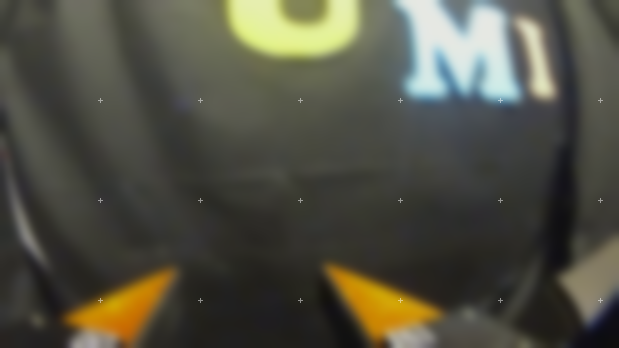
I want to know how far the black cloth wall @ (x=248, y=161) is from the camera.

53.8 cm from the camera.

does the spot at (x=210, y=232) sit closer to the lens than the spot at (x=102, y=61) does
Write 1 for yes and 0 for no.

0

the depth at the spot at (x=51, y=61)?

31.8 cm, roughly.

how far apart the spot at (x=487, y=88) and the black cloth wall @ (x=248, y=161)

Close to 63.6 cm.

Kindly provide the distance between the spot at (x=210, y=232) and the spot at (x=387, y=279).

About 49.4 cm.

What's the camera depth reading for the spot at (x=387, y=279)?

About 71.2 cm from the camera.

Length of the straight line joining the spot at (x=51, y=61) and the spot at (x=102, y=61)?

Estimated: 11.2 cm.

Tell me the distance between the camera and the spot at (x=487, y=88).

Depth: 60.5 cm.

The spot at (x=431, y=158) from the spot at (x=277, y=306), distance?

About 55.9 cm.

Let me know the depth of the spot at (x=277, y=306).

Roughly 65.1 cm.

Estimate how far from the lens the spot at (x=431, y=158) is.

Close to 63.3 cm.

